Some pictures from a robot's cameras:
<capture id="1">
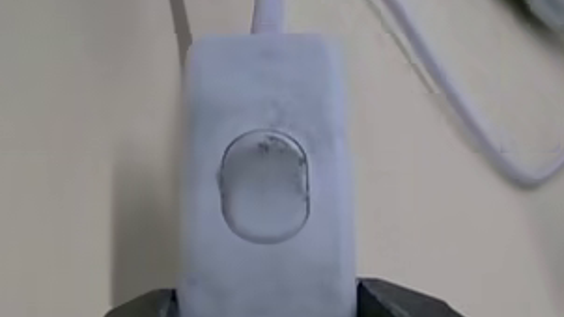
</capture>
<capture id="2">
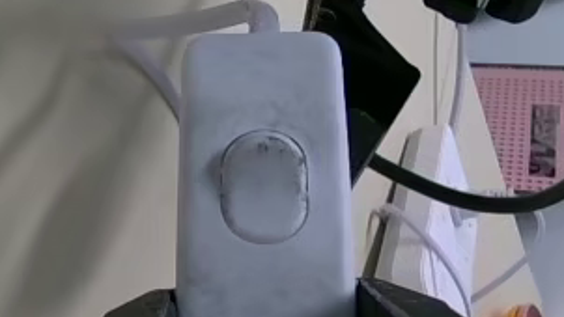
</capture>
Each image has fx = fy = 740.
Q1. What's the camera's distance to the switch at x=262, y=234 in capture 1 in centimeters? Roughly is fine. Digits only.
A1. 10

